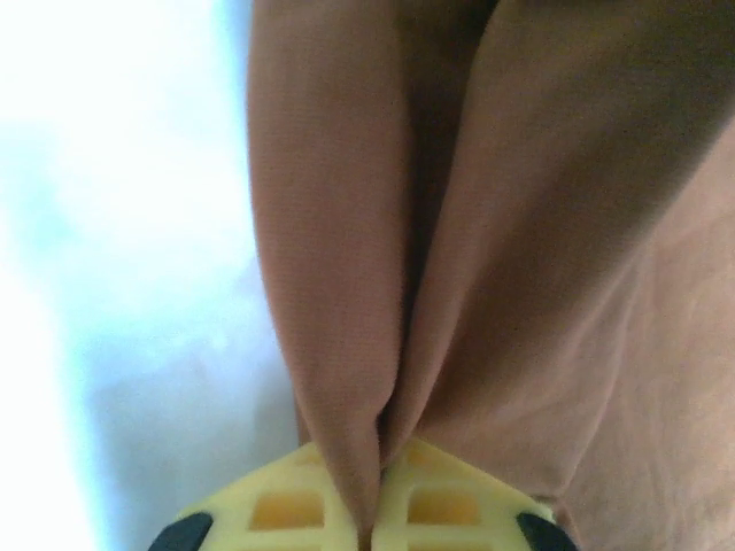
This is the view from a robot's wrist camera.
Estimate how far from the lens the spot at column 604, row 424 is. Tell me briefly. Estimated at 136 mm.
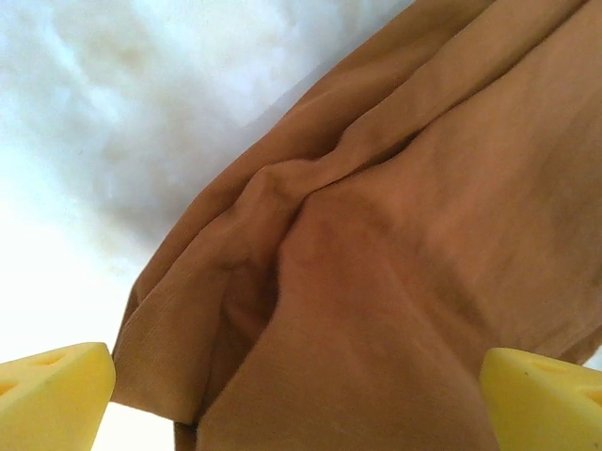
Estimate how far from the lens the spot at column 101, row 196 is. Tell me briefly. Estimated at 145 mm.
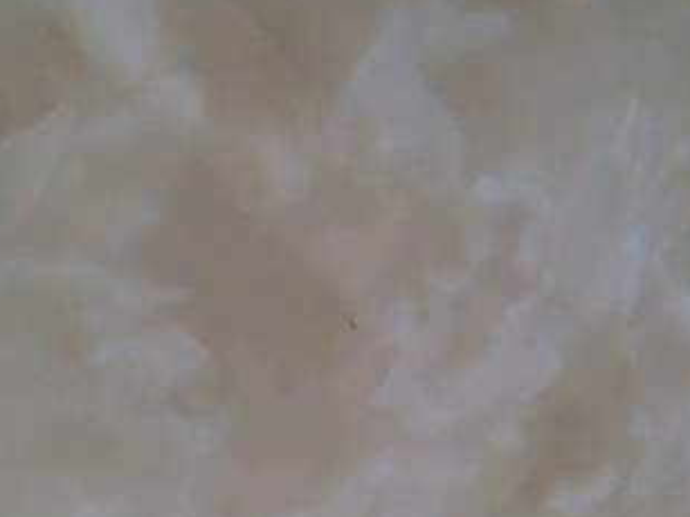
Estimate how far from the lens the spot at column 306, row 309 is. Tell me briefly. Estimated at 167 mm.
